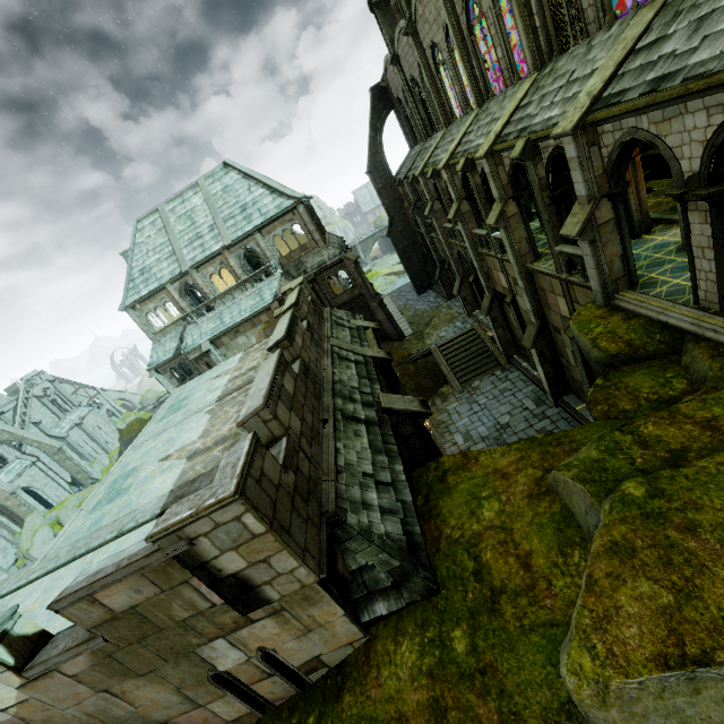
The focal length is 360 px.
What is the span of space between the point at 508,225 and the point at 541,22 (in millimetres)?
7159

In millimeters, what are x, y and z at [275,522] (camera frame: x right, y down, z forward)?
(-1179, 2180, 4930)

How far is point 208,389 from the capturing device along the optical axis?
53.0 ft

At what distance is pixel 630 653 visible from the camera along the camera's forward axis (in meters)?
3.20

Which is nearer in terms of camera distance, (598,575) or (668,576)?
(668,576)

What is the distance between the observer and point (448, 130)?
80.3ft

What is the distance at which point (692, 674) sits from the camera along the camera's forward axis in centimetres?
294

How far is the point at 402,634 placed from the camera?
5609 mm

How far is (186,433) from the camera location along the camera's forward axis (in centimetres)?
1284

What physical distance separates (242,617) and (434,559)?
319 centimetres

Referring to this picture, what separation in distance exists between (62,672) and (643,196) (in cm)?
2025

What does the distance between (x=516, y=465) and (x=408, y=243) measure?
3609 centimetres

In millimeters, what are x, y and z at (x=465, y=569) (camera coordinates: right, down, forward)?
(1653, 3315, 5781)

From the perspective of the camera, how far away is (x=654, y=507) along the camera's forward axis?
3.89 metres

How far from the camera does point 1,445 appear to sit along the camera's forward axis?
4056cm

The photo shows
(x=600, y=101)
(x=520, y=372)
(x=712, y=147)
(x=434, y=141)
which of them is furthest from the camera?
(x=434, y=141)

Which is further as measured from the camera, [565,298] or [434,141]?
[434,141]

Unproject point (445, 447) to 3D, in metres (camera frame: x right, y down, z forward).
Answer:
(5.26, 5.40, 22.89)

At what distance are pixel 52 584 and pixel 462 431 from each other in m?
20.1

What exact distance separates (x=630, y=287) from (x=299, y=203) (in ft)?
82.9

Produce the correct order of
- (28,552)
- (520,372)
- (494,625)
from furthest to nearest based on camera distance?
(28,552), (520,372), (494,625)

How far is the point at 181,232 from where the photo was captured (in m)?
32.0

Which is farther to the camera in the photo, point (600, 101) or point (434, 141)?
point (434, 141)
